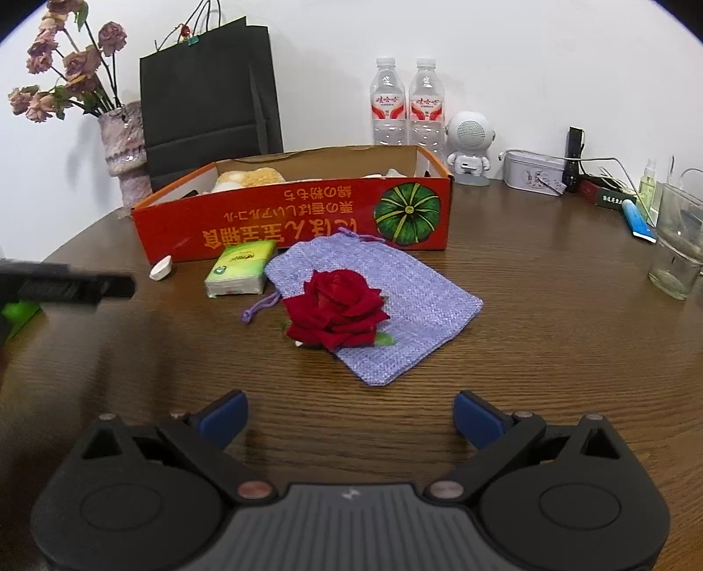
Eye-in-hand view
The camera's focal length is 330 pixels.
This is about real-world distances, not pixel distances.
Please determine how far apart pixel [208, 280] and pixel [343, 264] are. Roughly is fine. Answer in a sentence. The straight-line distance between pixel [208, 280] and pixel [343, 264] is 11 centimeters.
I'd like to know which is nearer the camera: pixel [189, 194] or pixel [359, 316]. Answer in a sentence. Of pixel [189, 194] and pixel [359, 316], the shallower in depth is pixel [359, 316].
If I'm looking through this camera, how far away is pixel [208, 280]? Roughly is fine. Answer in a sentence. From the lens, pixel [208, 280] is about 24 centimeters away.
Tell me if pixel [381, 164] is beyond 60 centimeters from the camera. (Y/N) N.
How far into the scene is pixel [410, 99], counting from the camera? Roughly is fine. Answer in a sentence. The distance between the lens and pixel [410, 99] is 45 centimeters.
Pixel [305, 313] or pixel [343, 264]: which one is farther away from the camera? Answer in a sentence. From the camera's viewpoint, the farther of pixel [305, 313] and pixel [343, 264] is pixel [343, 264].
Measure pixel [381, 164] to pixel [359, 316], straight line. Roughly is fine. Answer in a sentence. Measured in 3D, the distance from pixel [381, 164] to pixel [359, 316] is 35 centimeters.
